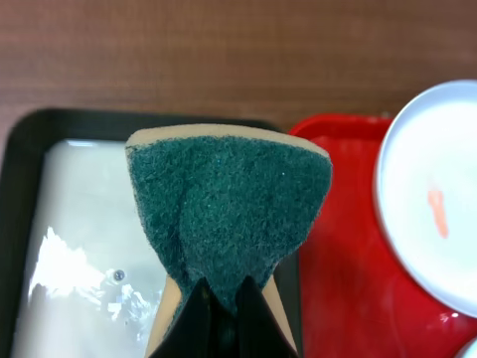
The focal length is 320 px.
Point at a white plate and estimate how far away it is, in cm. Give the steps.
Pixel: (462, 157)
Opposite edges: (460, 81), (460, 311)
Span in the image = 311 − 81 = 230 px
Physical span ≈ 18.4 cm
Depth = focal length × physical span / span in the image = 320 × 18.4 / 230 = 25.6 cm
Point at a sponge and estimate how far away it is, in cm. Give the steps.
Pixel: (233, 180)
Opposite edges: (137, 204), (308, 230)
Span in the image = √((308 − 137)² + (230 − 204)²) = 173 px
Physical span ≈ 5.0 cm
Depth = focal length × physical span / span in the image = 320 × 5.0 / 173 = 9.2 cm
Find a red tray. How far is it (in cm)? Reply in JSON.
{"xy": [372, 314], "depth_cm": 24.0}
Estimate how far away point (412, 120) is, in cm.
27.1
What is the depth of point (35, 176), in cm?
22.7
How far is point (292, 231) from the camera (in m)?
0.095
